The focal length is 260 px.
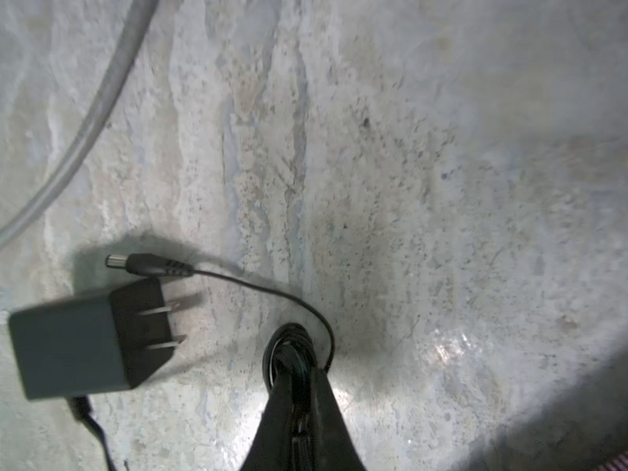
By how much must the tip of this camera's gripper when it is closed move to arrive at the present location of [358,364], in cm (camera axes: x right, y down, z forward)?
(2.3, -0.2, 1.1)

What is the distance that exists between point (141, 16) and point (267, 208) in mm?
90

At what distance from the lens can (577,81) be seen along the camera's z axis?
0.089 m

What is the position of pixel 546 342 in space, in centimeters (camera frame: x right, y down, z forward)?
(8.0, 3.5, 9.7)

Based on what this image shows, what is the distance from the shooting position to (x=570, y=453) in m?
0.099

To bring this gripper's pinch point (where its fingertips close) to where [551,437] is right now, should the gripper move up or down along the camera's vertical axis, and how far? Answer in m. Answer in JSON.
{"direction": "down", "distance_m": 0.018}

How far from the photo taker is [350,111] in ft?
0.320

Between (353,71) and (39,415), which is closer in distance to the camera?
(353,71)

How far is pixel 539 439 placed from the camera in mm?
100

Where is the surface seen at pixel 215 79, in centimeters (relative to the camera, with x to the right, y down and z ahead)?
(-3.9, -5.8, 10.2)

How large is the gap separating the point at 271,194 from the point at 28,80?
125mm

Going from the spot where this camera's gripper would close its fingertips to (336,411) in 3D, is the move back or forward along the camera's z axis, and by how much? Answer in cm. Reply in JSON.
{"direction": "back", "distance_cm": 2.7}

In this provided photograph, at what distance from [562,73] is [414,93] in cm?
4.5

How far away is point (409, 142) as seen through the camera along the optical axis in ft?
0.316

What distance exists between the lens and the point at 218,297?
11.0 cm

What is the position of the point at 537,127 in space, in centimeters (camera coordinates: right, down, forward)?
(7.3, -3.3, 9.1)

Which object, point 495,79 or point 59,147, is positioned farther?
point 59,147

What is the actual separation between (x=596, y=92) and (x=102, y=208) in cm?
18.8

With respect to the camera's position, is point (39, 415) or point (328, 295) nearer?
point (328, 295)

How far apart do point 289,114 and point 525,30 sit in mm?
81

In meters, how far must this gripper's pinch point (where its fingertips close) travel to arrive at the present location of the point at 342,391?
0.023

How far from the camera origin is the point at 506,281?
0.317ft

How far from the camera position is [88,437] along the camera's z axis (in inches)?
4.95

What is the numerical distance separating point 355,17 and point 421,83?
0.106 feet

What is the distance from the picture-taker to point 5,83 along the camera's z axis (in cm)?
11.4
